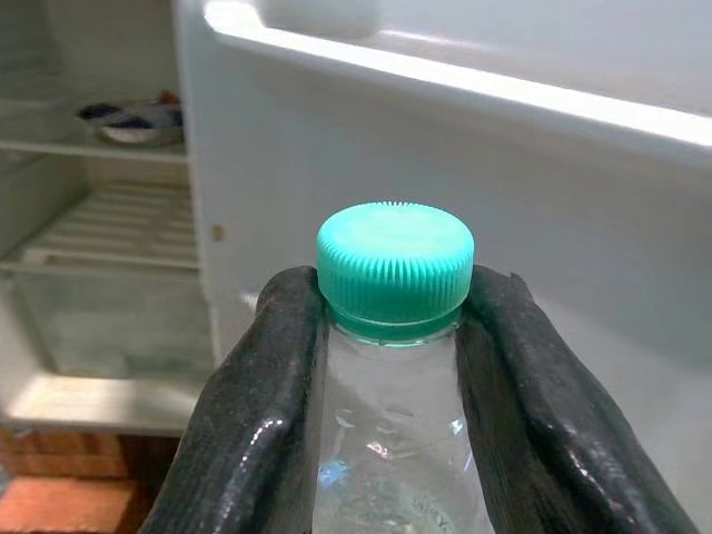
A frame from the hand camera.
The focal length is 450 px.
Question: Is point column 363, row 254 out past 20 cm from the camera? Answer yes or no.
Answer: No

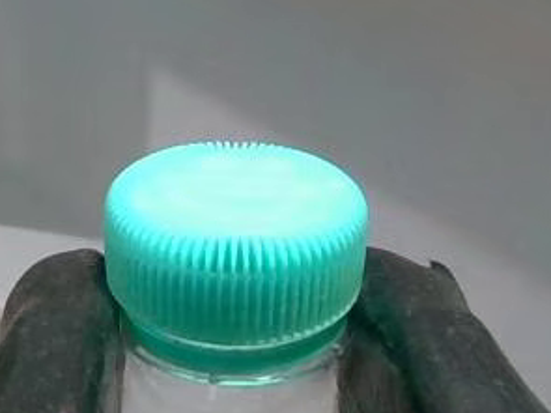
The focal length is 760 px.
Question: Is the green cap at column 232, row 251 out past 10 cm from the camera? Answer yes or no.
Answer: No

